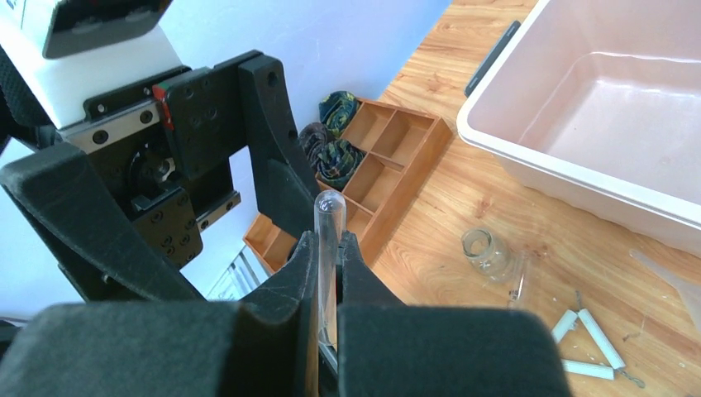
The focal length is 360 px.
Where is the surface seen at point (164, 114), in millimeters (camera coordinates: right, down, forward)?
(-80, -36, 155)

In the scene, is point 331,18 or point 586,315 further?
point 331,18

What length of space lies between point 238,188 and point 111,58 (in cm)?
54.9

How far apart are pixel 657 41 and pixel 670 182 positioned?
144mm

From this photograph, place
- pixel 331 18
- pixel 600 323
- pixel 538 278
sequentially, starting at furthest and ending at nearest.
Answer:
pixel 331 18 > pixel 538 278 > pixel 600 323

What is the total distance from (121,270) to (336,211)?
81 millimetres

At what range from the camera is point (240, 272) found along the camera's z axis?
28.63 inches

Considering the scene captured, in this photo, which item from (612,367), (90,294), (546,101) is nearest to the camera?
(90,294)

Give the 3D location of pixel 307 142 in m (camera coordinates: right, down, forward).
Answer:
(-0.073, -0.100, 0.662)

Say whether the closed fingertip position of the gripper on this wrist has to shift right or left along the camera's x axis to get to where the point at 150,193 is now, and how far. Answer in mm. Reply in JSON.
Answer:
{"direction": "left", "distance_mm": 88}

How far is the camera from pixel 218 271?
0.747 m

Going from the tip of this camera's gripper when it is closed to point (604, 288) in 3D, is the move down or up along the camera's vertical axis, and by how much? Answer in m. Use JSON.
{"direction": "down", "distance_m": 0.072}

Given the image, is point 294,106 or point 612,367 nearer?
point 612,367

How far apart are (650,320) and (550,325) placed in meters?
0.083

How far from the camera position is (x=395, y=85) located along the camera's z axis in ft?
2.264

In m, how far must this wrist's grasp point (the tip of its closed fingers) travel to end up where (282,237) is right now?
0.516

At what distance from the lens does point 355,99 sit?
0.658m

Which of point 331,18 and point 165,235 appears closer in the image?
point 165,235

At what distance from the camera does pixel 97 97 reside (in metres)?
0.139

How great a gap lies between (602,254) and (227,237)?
2.039ft

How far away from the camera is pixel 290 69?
633 mm

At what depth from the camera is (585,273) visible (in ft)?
1.206

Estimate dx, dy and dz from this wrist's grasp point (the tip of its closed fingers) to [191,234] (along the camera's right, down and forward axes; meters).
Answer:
(-0.078, 0.001, 0.042)

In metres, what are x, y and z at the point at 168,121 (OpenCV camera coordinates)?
(-0.079, -0.033, 0.156)

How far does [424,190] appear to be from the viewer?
0.539 metres

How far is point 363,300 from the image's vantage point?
8.0 centimetres
